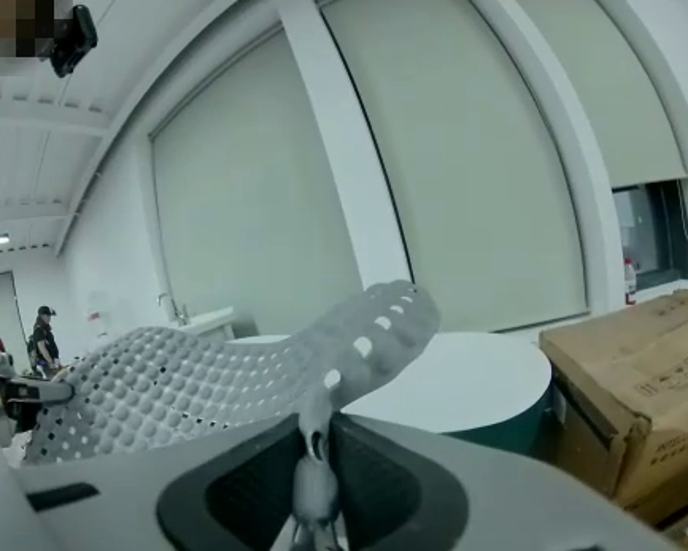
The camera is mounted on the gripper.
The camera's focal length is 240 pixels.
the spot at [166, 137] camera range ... 1.61 m
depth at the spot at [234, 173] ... 1.41 m
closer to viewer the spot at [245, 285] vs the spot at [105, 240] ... the spot at [245, 285]
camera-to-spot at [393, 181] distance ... 1.10 m
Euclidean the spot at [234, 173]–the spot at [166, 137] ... 0.99 m
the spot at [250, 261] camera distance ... 1.44 m
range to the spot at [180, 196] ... 1.60 m
